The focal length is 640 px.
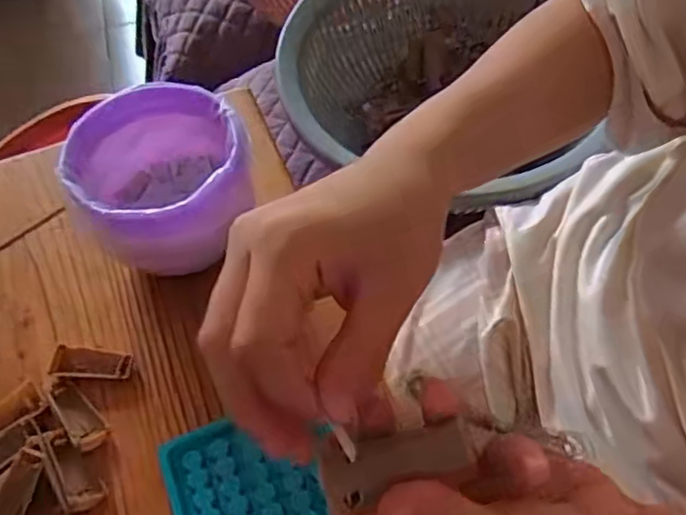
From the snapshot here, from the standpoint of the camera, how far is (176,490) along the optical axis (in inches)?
13.61

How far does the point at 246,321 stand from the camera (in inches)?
7.71

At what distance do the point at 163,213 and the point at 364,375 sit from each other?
0.199 metres

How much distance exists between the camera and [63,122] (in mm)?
817

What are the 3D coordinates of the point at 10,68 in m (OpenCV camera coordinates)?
(-0.736, -0.418, 1.410)

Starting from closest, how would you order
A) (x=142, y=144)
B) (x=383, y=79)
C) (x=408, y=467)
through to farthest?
(x=408, y=467) → (x=142, y=144) → (x=383, y=79)

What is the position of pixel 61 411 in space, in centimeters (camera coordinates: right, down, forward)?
(-16.7, 9.1, 37.8)

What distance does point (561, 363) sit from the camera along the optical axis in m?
0.377

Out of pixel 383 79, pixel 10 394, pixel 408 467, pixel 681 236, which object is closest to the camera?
pixel 408 467

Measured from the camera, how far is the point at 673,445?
1.021 ft

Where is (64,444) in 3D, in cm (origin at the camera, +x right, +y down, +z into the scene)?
(-16.0, 10.7, 36.7)

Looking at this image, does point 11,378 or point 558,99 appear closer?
point 558,99

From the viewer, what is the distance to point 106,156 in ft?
1.379

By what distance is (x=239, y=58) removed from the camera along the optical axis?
803mm

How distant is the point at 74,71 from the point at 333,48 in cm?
105.8

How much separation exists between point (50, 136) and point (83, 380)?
52.1 cm

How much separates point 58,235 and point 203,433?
0.201 m

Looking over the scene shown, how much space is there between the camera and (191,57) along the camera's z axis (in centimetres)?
78.3

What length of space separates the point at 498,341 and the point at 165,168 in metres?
0.256

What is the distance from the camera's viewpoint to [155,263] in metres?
0.392

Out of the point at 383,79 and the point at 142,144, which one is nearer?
the point at 142,144

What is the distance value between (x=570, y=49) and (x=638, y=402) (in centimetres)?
17.8

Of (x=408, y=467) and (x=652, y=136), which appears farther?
(x=652, y=136)
